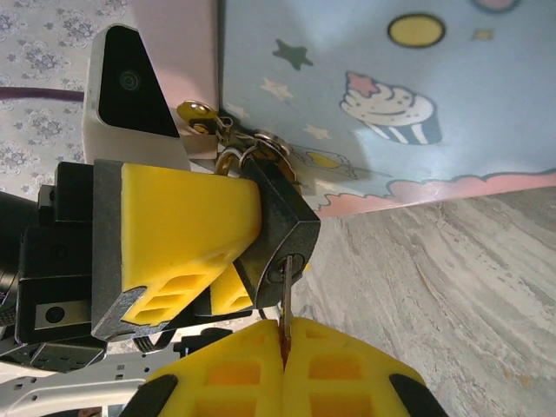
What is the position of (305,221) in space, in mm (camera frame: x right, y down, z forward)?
(7, 3, 87)

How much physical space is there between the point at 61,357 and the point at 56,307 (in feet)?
0.469

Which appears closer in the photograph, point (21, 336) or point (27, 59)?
point (21, 336)

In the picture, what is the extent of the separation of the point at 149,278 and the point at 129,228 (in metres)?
0.013

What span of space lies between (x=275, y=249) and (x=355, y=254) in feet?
0.604

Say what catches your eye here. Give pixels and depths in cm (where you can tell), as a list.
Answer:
- marble-patterned table (452,287): 15.5 cm
- small dark metal padlock (280,221): 9.1 cm
- pastel cartoon-printed tin (391,104)
- thin metal key (284,300)

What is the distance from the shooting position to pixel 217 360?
2.80 inches

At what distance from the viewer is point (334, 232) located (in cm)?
31.2

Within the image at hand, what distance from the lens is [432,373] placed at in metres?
0.169

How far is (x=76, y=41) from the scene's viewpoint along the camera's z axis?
59.9cm

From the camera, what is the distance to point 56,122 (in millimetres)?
619

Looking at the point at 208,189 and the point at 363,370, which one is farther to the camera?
the point at 208,189

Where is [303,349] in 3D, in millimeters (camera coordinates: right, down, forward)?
(5, 30, 73)

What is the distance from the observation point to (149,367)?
0.390 m

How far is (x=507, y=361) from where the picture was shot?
0.411 feet

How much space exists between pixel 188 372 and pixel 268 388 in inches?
0.65

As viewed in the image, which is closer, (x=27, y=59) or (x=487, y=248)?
(x=487, y=248)

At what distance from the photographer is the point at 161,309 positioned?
0.349ft
